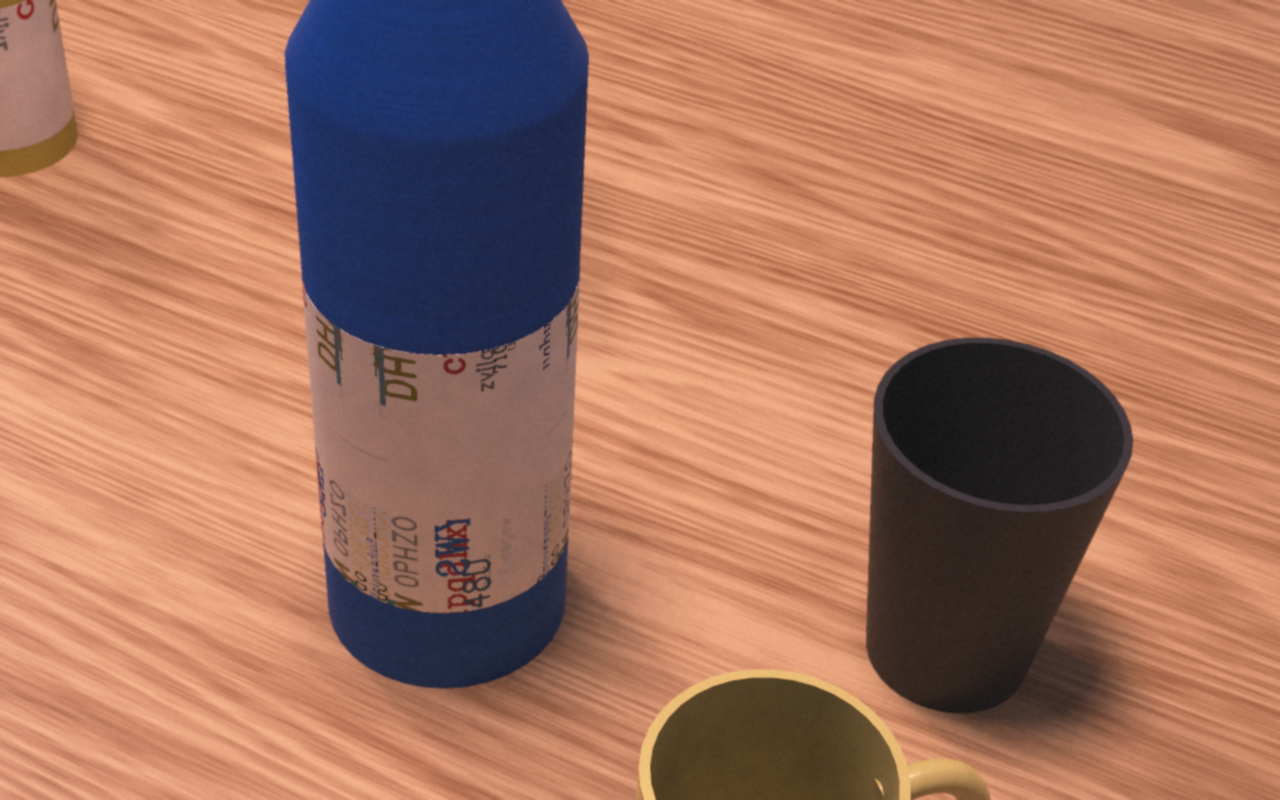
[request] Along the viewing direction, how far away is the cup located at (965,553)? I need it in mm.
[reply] 612mm.
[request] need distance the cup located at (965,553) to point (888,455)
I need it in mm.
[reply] 40mm.
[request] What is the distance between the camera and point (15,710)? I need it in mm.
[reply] 656mm.
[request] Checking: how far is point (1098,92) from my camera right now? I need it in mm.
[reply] 996mm.
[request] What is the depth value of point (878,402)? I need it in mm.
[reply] 627mm.
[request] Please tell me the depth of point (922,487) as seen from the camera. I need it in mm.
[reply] 602mm.
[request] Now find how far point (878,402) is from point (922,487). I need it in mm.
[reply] 38mm.
